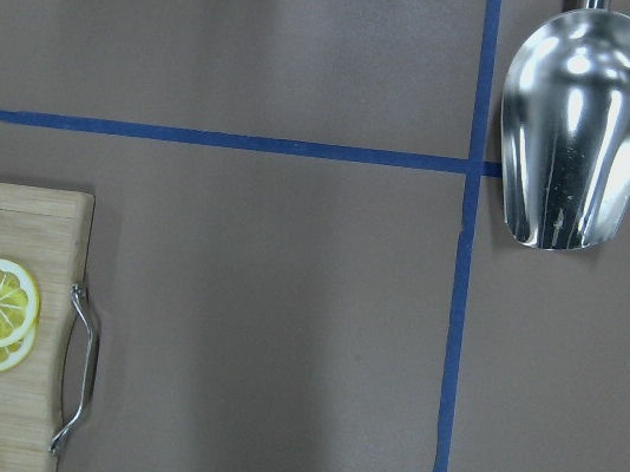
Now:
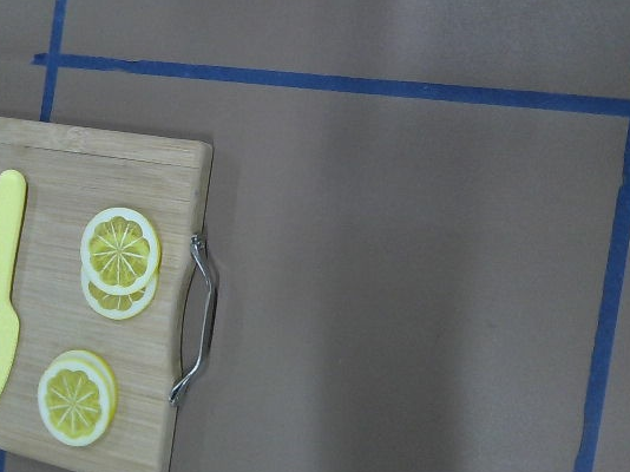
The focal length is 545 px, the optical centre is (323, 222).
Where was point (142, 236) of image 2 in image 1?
[19, 287]
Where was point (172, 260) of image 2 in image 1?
[52, 309]
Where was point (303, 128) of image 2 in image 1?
[184, 179]
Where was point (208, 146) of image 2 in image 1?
[89, 197]
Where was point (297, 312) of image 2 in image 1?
[180, 354]
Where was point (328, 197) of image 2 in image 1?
[208, 244]
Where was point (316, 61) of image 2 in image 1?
[196, 118]
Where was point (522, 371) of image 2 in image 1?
[384, 397]
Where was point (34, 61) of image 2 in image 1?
out of view
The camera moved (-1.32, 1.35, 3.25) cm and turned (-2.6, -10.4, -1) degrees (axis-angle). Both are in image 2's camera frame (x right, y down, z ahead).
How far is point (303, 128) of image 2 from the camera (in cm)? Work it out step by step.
In image 1: (184, 179)
Lens distortion: small
Corrected for the turn = (184, 179) rotated by (2.6, 10.4, 1) degrees = (286, 154)
Parallax in y = 154 − 128 = 26 px
Pixels from centre = 154 − 222 = -68 px
Depth = (focal length × move down − pixels from centre × move ahead) / parallax = (545 × 1.35 − (-68) × 3.25) / 26 = (735.75 − (-221)) / 26 = 956.75 / 26 = 36.8 cm
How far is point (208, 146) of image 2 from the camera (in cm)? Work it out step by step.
In image 1: (89, 197)
Lens distortion: small
Corrected for the turn = (89, 197) rotated by (2.6, 10.4, 1) degrees = (199, 171)
Parallax in y = 171 − 146 = 25 px
Pixels from centre = 171 − 222 = -51 px
Depth = (focal length × move down − pixels from centre × move ahead) / parallax = (545 × 1.35 − (-51) × 3.25) / 25 = (735.75 − (-165.75)) / 25 = 901.5 / 25 = 36.1 cm
